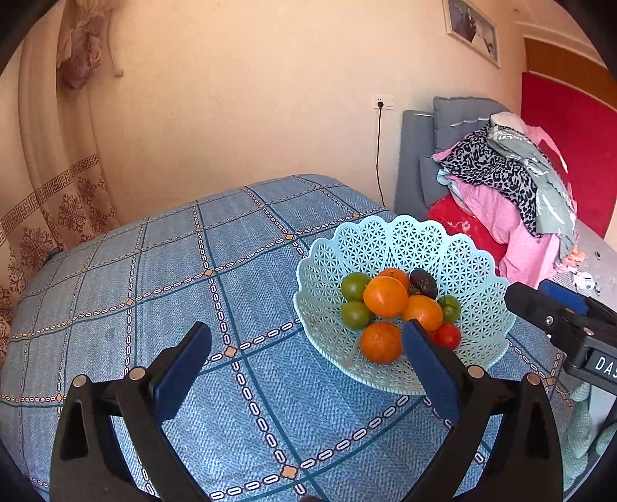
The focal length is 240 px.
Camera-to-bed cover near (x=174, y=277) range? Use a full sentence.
The camera is separated from the bed cover near (x=174, y=277) by 29.6 centimetres.
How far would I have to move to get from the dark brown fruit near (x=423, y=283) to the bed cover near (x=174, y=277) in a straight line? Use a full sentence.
The distance from the dark brown fruit near (x=423, y=283) to the bed cover near (x=174, y=277) is 31.3 centimetres.
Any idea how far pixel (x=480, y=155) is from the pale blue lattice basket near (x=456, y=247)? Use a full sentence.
The straight-line distance between pixel (x=480, y=155) and the pale blue lattice basket near (x=456, y=247) is 131.8 centimetres.
